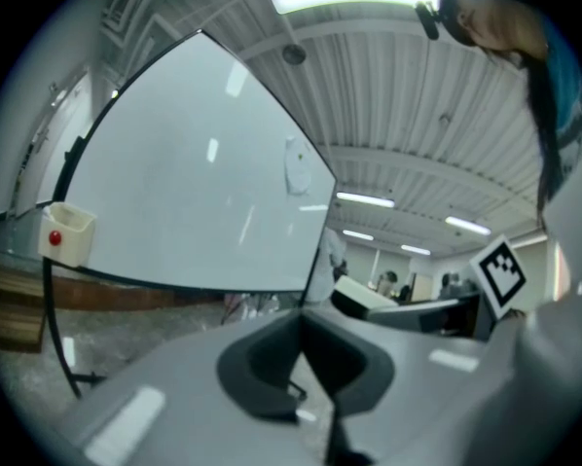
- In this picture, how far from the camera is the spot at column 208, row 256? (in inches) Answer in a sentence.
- Relative to the camera, the spot at column 208, row 256 sits at a depth of 19.0in.
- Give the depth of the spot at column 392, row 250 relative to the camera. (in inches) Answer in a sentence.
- Looking through the camera, the spot at column 392, row 250 is about 178.5in away.
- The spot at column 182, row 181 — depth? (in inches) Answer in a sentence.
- The z-distance from the camera to the spot at column 182, row 181 is 15.3in.
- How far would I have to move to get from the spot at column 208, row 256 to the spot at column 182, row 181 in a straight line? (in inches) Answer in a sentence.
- The spot at column 182, row 181 lies at a distance from the spot at column 208, row 256 of about 10.4in.
